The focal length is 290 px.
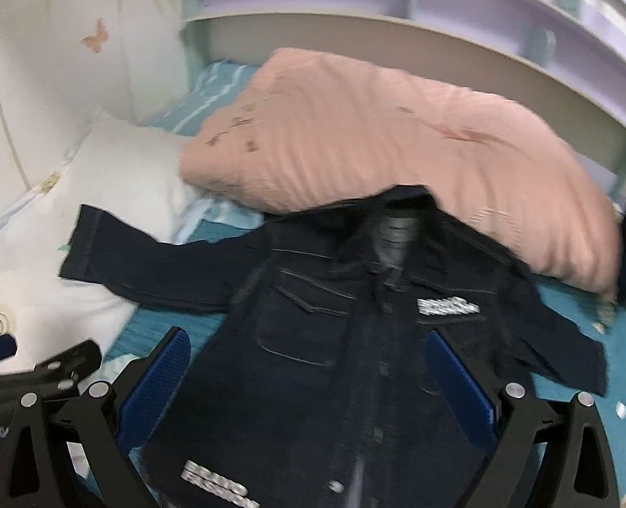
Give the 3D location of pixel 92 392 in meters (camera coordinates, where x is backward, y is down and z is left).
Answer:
(-0.063, 0.043, 0.067)

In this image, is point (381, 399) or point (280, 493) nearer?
point (280, 493)

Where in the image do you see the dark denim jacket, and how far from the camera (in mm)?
(352, 365), 366 mm

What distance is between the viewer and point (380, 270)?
0.460 meters

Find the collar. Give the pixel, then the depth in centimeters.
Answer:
(399, 210), 41.4 centimeters

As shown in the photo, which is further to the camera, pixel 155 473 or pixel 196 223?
pixel 196 223

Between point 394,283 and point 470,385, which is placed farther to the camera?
point 394,283

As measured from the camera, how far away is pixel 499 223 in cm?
40.3

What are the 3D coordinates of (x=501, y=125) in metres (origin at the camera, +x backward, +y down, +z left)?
(-0.453, -0.256, -0.382)

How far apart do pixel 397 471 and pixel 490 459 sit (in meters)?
0.311

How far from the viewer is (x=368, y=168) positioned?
1.427 ft

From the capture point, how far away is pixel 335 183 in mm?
446

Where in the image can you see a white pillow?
[46,267]

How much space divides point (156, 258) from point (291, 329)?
244 mm

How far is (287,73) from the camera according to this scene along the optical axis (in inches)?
21.87

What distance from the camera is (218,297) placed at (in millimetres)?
405

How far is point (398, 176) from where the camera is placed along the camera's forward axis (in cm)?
42.7

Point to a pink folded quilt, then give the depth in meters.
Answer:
(399, 130), 0.450 meters

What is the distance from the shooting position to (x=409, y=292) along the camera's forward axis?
451mm

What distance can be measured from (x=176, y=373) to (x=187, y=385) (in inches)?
10.93

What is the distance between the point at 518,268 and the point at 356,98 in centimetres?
42.7
